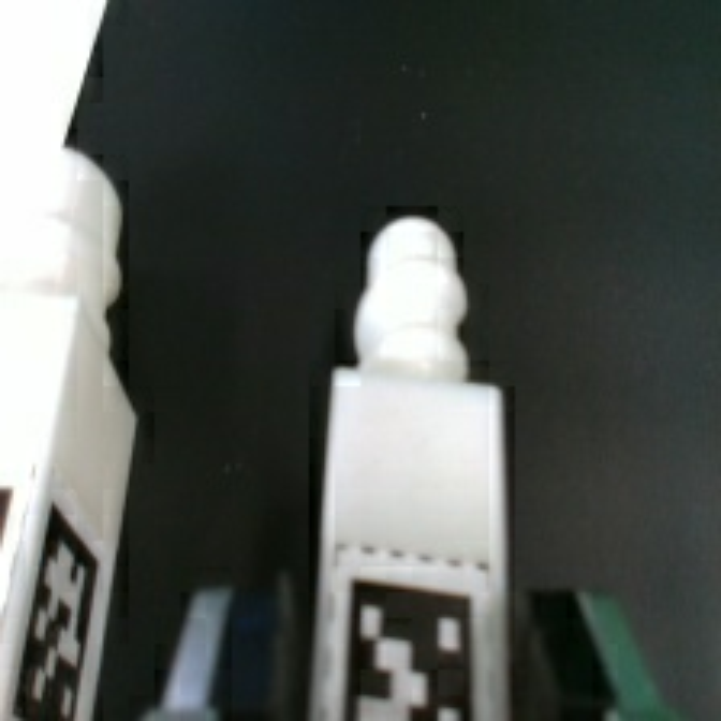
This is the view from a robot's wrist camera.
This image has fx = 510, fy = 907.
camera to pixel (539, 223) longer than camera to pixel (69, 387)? yes
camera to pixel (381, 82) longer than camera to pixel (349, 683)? yes
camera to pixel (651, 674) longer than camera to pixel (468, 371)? no
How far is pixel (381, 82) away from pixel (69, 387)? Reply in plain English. Pixel (381, 82) and pixel (69, 387) sit about 10.1 cm from each other.
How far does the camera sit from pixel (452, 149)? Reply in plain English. Relative to the camera, pixel (452, 149) sits at a depth of 15.0 cm.
